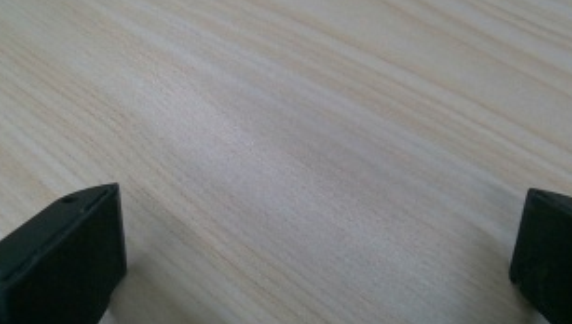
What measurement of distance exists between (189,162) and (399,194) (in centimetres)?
5.7

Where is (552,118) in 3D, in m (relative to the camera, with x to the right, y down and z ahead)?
(0.078, -0.013, 0.119)

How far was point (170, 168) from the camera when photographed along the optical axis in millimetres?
110

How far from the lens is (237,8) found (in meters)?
0.14

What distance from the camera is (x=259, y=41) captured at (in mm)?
131

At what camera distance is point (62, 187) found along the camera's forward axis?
0.349 feet

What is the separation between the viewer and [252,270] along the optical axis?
97mm

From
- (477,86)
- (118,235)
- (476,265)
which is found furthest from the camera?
(477,86)

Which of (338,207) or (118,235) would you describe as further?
(338,207)

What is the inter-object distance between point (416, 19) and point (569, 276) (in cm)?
9.5

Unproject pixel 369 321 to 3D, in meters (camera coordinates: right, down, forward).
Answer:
(0.019, 0.037, 0.092)

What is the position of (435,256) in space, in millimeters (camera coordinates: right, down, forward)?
(37, 23, 100)

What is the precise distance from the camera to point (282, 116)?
118 mm

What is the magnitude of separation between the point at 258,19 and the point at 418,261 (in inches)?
3.59

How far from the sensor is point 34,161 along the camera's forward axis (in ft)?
0.36

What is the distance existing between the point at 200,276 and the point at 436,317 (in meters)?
0.06

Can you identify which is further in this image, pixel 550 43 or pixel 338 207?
pixel 550 43

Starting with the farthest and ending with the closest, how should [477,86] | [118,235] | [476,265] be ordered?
1. [477,86]
2. [476,265]
3. [118,235]

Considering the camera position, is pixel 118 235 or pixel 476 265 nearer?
pixel 118 235

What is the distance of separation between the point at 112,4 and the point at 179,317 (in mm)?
107

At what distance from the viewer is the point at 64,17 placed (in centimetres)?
13.5

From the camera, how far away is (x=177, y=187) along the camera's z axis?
107 millimetres
